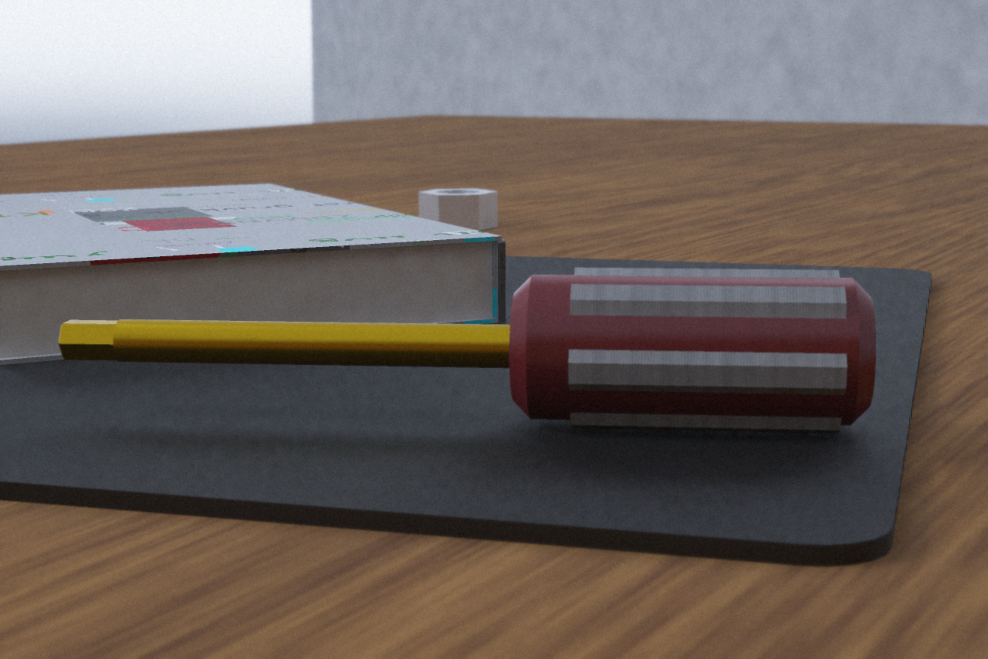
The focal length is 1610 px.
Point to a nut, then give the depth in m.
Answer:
(460,207), 0.594 m

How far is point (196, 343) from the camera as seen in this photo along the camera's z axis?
0.905 ft

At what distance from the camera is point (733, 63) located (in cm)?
383.7

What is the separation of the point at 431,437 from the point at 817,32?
11.453 feet

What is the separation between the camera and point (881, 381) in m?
0.309

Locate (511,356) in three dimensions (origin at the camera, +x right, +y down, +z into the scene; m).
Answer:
(0.003, 0.004, 0.264)

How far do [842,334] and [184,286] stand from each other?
15.1cm

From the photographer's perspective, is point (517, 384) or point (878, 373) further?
point (878, 373)

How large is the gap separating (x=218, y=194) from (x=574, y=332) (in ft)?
0.814

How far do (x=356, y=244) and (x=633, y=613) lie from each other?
183 mm

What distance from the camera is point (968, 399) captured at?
307 mm

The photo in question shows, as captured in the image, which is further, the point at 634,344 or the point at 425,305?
the point at 425,305

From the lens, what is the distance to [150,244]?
36.1 centimetres

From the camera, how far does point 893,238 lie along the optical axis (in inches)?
22.41

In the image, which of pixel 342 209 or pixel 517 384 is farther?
pixel 342 209

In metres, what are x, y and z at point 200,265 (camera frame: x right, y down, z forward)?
(-0.063, -0.014, 0.346)

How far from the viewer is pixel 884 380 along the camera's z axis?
31.0 cm

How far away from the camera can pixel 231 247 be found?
355 millimetres
